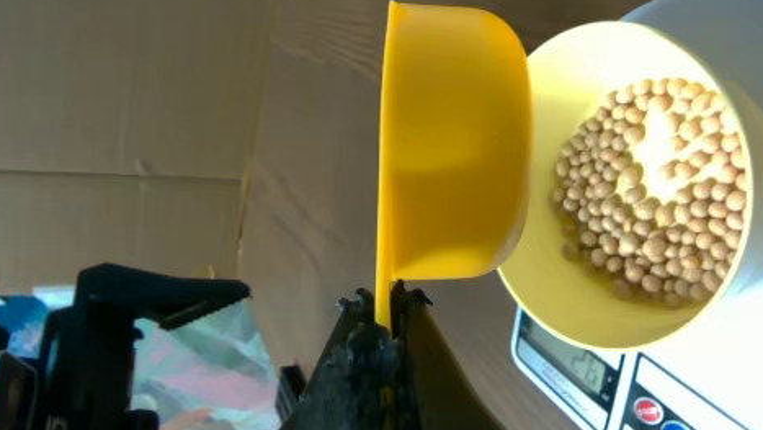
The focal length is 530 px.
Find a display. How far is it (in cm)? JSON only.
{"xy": [579, 362], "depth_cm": 27.0}
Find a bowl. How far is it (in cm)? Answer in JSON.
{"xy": [605, 54], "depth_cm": 20.8}
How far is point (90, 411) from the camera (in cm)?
26.2
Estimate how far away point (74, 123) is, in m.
0.840
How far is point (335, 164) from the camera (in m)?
0.617
